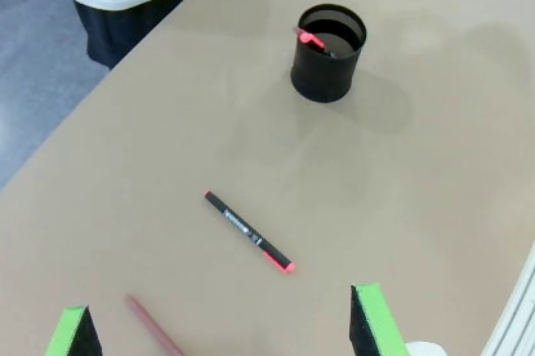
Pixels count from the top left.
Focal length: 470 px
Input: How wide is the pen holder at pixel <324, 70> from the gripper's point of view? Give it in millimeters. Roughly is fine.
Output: approx. 75 millimeters
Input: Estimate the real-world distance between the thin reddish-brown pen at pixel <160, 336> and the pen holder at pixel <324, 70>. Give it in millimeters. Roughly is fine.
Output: approx. 357 millimeters
